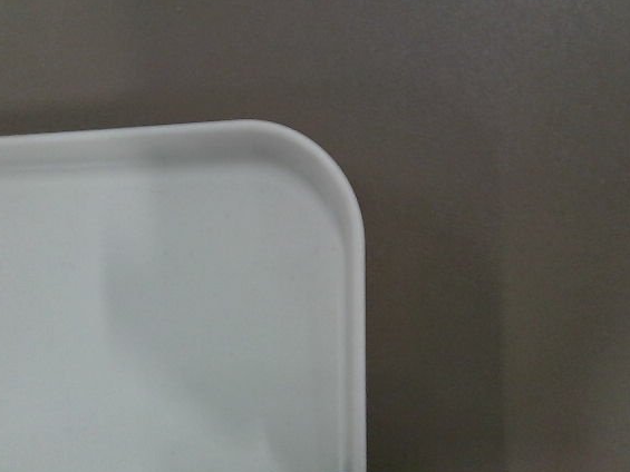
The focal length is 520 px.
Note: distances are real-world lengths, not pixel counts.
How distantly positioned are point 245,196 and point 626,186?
0.119 m

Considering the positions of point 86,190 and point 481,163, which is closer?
point 481,163

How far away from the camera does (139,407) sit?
0.590ft

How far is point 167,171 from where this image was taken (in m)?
0.179

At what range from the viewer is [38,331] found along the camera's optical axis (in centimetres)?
18.6

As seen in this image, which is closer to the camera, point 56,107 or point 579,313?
point 579,313

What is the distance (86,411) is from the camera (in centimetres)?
18.3

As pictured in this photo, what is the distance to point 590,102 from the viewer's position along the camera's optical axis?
15.5 centimetres

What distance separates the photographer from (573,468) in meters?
0.165

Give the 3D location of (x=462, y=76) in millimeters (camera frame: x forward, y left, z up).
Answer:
(162, -46, 50)

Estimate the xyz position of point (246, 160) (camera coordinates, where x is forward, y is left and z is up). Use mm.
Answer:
(173, 23, 25)

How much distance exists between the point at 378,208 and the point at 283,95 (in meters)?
0.050

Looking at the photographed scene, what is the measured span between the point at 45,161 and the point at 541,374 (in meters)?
0.184

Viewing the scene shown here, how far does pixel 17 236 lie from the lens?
7.40 inches

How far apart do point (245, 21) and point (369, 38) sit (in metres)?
0.043

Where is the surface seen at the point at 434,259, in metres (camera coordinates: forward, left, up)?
(0.168, -0.039, -0.008)

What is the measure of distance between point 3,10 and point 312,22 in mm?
119

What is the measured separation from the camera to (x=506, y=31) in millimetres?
158

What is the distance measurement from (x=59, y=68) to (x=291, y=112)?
0.296 feet

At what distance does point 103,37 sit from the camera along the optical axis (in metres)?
0.185

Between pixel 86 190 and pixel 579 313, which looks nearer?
pixel 579 313
